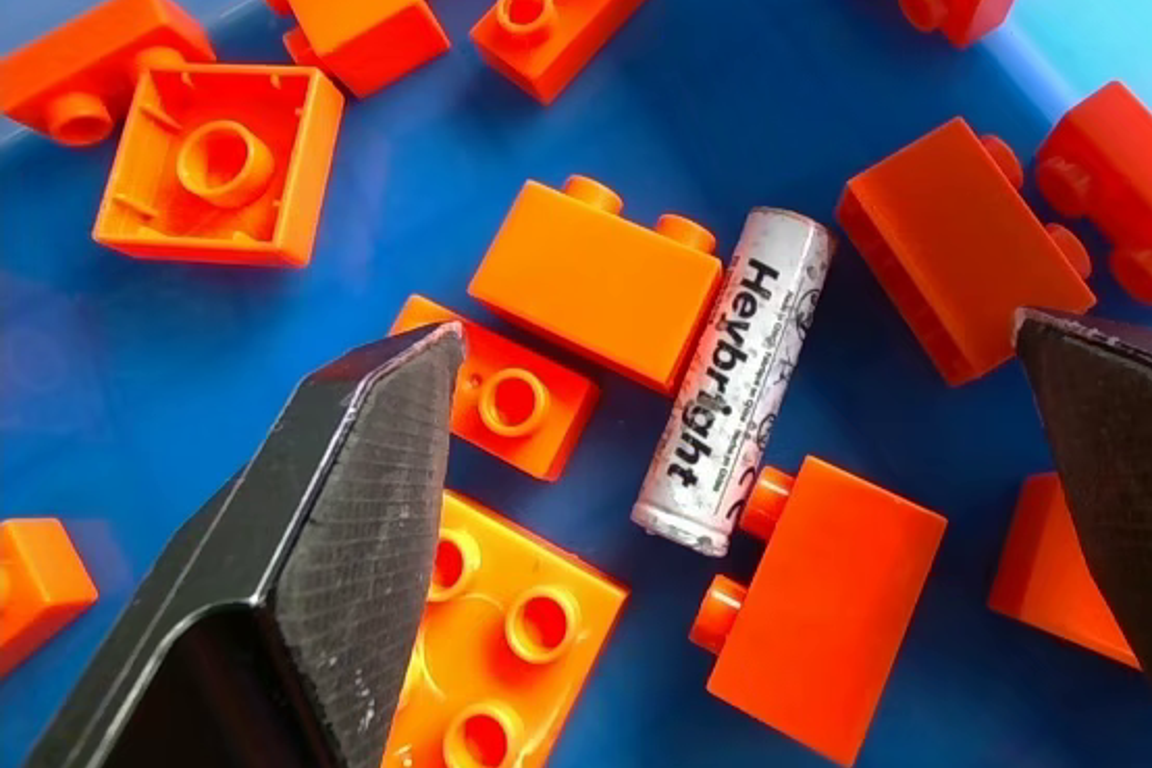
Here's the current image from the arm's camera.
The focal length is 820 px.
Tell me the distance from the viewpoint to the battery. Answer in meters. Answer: ~0.118 metres
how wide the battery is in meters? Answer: ~0.015 metres
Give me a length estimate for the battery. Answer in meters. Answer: ~0.051 metres
